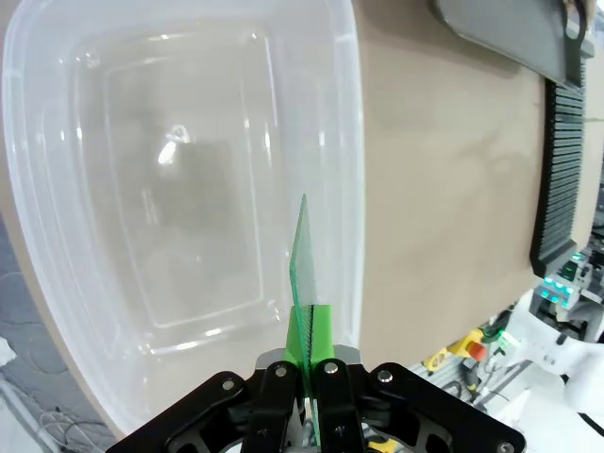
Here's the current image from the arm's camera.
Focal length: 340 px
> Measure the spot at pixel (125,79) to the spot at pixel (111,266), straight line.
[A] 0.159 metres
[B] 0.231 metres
A
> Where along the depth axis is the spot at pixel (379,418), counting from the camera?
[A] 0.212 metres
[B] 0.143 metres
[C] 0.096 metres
C
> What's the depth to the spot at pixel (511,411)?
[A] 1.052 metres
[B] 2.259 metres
A
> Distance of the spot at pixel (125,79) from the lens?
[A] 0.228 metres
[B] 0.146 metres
A
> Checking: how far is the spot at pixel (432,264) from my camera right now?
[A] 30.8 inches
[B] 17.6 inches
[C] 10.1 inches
B
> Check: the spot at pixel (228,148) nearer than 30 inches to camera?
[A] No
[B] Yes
B
